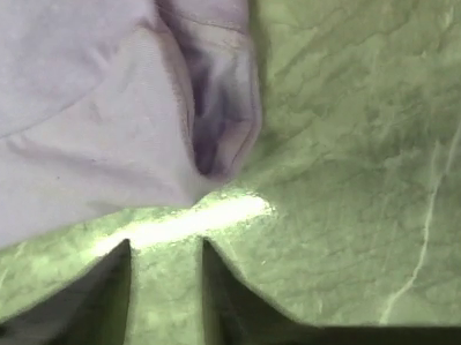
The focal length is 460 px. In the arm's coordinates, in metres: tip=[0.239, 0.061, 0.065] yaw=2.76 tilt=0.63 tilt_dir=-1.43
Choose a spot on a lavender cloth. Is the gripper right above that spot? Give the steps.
Lavender cloth: at (16, 80)
Spot straight below the gripper: (214, 196)
Error right in the picture ≈ -0.095 m
Error up in the picture ≈ 0.047 m
Picture right, in the arm's axes = (cos(yaw), sin(yaw)) = (cos(2.76), sin(2.76)) = (-0.928, 0.372)
Picture up, in the arm's axes = (-sin(yaw), cos(yaw)) = (-0.372, -0.928)
Move = error right × picture right + error up × picture up = -0.095 × (-0.928, 0.372) + 0.047 × (-0.372, -0.928) = (0.071, -0.079) m
Goal = tip + move = (0.239, 0.061) + (0.071, -0.079) = (0.310, -0.018) m
Distance to move = √(0.071² + (-0.079)²) = 0.106 m
Lined up (within 0.02 m)? 0.106 ≥ 0.02, so no
